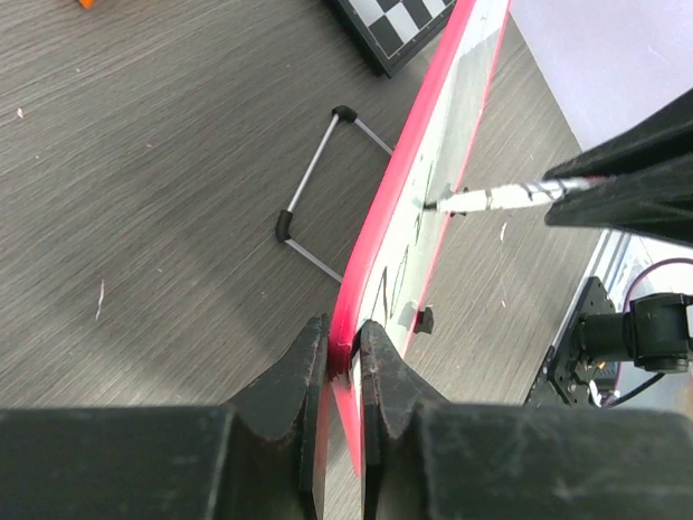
The lateral offset of the marker at x=522, y=195 from the gripper fingertips is 8 centimetres to the right.
The forward offset of the marker at x=522, y=195 from the gripper's fingertips along the approach axis is 8 centimetres.
